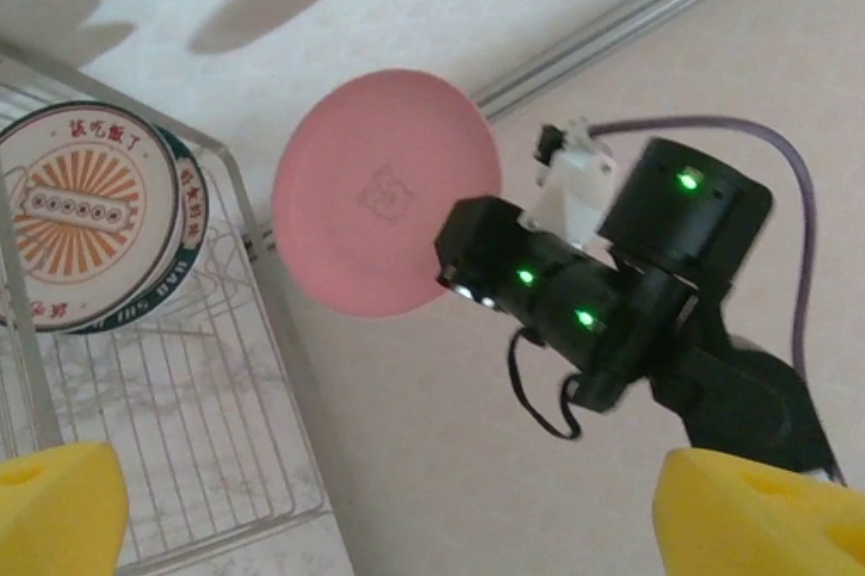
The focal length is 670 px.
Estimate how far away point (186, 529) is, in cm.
57.6
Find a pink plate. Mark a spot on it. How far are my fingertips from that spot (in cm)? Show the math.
Where the fingertips would meet: pixel (390, 481), depth ≈ 9.5 cm
Pink plate: pixel (376, 165), depth ≈ 50.2 cm
Ahead = object depth − fingertip depth = 50.2 − 9.5 = 40.7 cm
Right of the fingertips ≈ -0.6 cm
Down from the fingertips ≈ -11.1 cm
Distance = √(ahead² + right² + down²) = √(40.7² + (-0.6)² + (-11.1)²) = 42.2 cm
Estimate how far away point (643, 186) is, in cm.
33.2
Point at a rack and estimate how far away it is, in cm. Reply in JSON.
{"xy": [184, 388], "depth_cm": 66.1}
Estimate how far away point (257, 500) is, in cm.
67.7
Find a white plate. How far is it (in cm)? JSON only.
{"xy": [89, 174], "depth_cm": 50.1}
